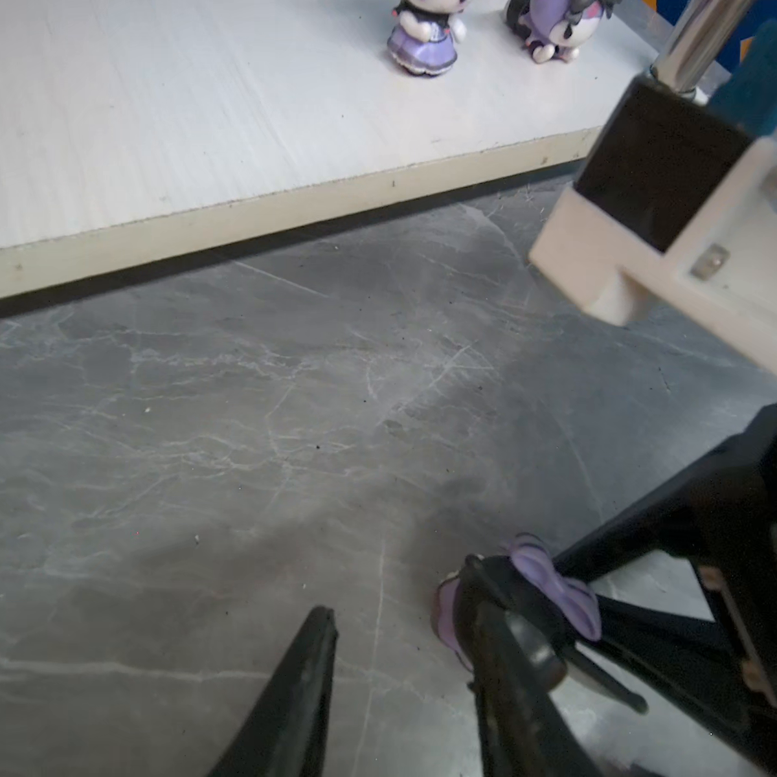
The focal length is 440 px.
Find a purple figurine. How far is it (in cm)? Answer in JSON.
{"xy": [427, 33], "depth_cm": 17.9}
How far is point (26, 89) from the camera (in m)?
0.147
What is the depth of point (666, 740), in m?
0.154
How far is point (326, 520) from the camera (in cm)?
16.5
